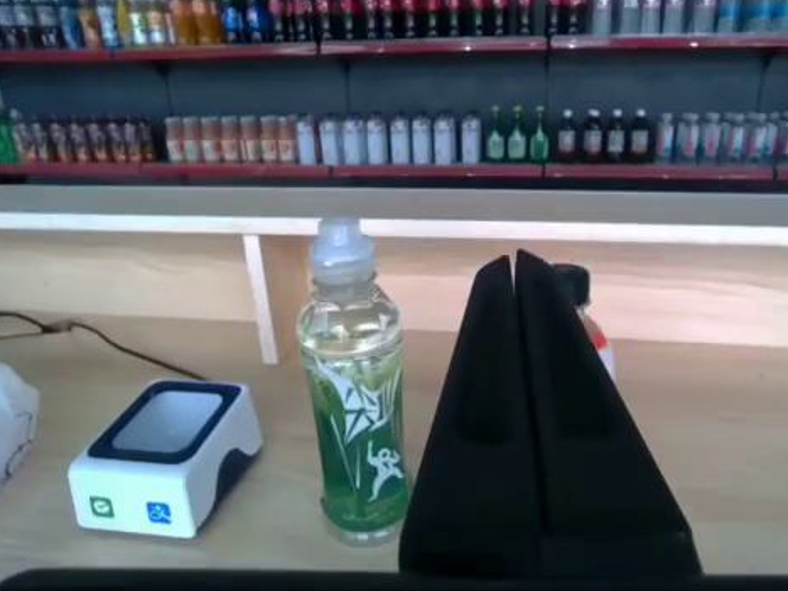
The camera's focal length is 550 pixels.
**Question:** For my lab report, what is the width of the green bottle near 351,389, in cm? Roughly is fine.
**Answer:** About 5 cm.

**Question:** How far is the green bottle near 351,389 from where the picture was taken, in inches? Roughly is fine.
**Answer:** About 12 in.

